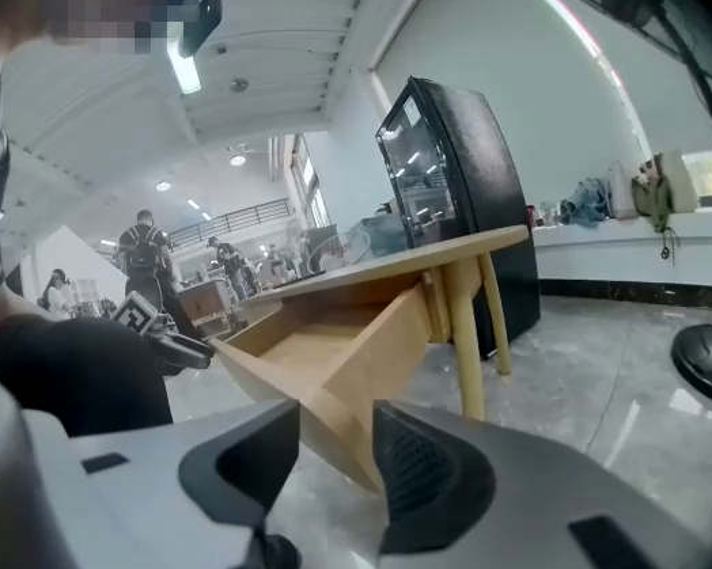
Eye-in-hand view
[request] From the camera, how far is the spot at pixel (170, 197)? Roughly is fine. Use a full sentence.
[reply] The spot at pixel (170, 197) sits 521 cm from the camera.
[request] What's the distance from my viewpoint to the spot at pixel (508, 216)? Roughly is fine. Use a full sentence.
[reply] Seen from the camera, the spot at pixel (508, 216) lies at a depth of 68 cm.
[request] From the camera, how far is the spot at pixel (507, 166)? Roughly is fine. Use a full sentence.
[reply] The spot at pixel (507, 166) lies at roughly 69 cm from the camera.
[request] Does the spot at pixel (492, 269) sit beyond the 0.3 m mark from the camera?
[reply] Yes.
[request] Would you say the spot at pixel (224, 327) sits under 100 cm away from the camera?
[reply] No.
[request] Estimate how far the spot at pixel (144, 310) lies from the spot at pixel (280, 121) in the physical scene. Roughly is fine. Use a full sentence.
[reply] The spot at pixel (144, 310) lies at a distance from the spot at pixel (280, 121) of about 345 cm.
